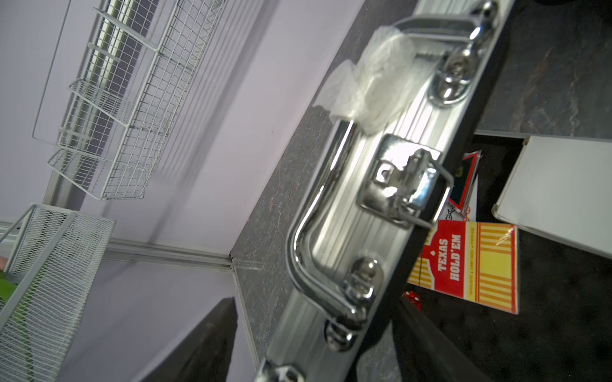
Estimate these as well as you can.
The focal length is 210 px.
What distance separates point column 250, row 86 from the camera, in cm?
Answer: approximately 51.8 cm
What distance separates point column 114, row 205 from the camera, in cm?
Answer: approximately 49.8 cm
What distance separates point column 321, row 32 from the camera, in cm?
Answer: approximately 53.1 cm
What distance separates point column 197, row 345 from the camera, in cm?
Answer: approximately 6.6 cm
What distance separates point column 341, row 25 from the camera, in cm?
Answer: approximately 54.0 cm
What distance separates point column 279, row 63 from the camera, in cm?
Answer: approximately 52.2 cm
